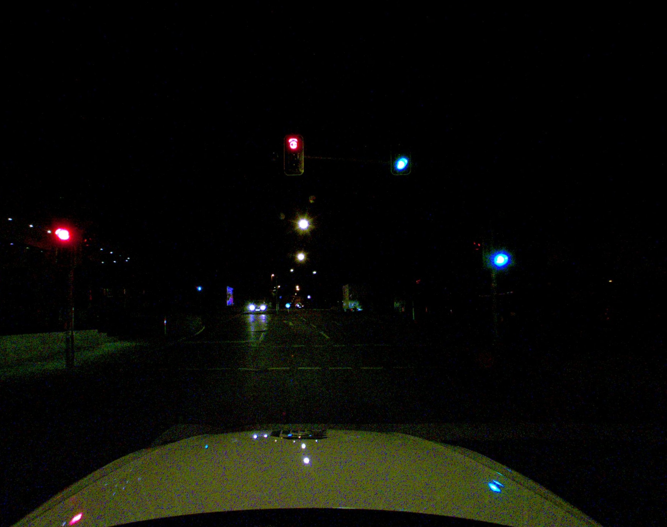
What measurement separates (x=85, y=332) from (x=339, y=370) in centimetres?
837

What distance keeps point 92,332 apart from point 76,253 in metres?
3.97

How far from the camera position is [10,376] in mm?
6009

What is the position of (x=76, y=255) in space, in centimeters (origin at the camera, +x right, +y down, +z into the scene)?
(-615, -22, 773)

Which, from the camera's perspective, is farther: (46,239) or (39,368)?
(46,239)

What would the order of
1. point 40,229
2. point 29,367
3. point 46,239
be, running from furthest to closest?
1. point 46,239
2. point 40,229
3. point 29,367

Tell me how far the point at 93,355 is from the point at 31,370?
2.06m

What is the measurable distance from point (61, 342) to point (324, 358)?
24.5 ft

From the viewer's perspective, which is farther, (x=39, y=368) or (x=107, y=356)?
(x=107, y=356)

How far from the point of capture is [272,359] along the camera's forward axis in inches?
347

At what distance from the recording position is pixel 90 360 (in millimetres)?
8032

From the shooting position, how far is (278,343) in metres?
12.2

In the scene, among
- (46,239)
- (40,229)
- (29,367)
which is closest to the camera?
(29,367)

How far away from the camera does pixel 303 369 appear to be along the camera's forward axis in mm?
7468

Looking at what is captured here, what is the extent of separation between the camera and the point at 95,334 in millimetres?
10501

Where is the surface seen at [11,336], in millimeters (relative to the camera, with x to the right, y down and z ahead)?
(-7541, 1644, 7215)

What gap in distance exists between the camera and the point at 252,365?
7.95 metres

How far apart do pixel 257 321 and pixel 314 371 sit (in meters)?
18.1

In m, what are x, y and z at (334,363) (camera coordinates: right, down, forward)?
(0.03, 2.37, 8.22)

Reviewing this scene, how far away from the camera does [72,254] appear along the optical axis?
24.8ft

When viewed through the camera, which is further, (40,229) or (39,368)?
(40,229)

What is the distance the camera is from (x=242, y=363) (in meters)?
8.05

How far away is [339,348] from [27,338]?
333 inches
